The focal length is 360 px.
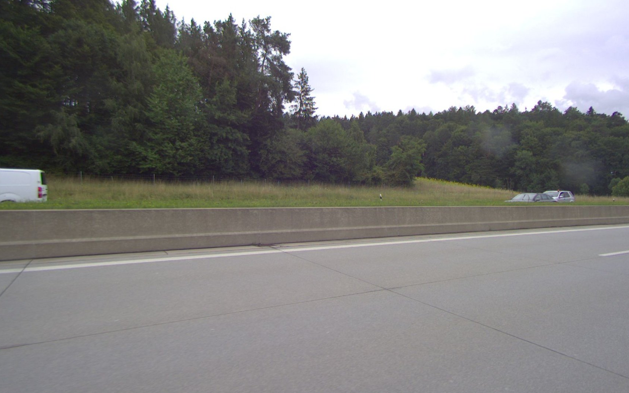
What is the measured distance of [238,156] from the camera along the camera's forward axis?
43.0m

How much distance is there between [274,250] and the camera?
8592 mm

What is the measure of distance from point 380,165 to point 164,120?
34.8 meters

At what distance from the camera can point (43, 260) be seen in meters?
6.75

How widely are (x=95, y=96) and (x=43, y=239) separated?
108 ft

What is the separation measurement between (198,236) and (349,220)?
476cm

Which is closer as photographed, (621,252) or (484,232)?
(621,252)

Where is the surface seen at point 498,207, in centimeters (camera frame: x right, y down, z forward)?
(784, 47, 1573)

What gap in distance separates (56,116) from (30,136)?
327 centimetres

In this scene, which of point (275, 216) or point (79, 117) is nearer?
point (275, 216)

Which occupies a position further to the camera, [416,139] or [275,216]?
[416,139]

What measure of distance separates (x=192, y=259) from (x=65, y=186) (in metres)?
10.2

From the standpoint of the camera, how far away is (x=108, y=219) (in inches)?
320

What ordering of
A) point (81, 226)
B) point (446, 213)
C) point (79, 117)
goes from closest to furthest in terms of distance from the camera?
point (81, 226) → point (446, 213) → point (79, 117)

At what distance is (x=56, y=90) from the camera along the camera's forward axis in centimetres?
3271

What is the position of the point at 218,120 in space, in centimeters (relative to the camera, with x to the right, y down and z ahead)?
(-1141, -859, 4283)

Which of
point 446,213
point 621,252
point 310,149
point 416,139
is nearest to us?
point 621,252

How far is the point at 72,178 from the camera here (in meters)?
14.4

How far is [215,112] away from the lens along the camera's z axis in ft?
130

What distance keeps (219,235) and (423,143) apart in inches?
2031

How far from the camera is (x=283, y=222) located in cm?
1036

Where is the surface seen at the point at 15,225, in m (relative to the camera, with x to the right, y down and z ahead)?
(-6.09, 0.57, 7.31)

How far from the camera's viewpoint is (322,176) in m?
50.8
